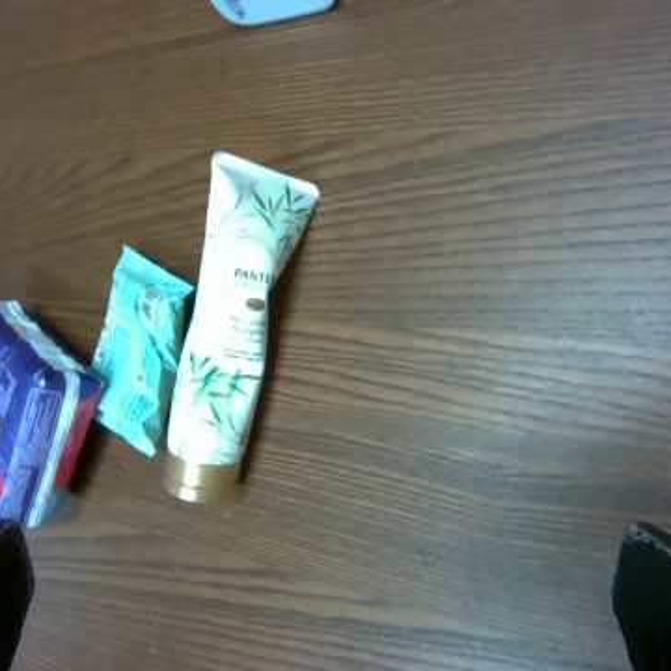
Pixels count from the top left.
Q: Were the packet @ (x=135, y=360) exchanged with an item placed at the very middle of the picture, in which direction, left or right, would the item be carried?
A: left
Q: If the photo were cut vertically halfway between the packet @ (x=135, y=360) and the white tube @ (x=260, y=202), would the white tube @ (x=260, y=202) be on the right or left piece?
A: right
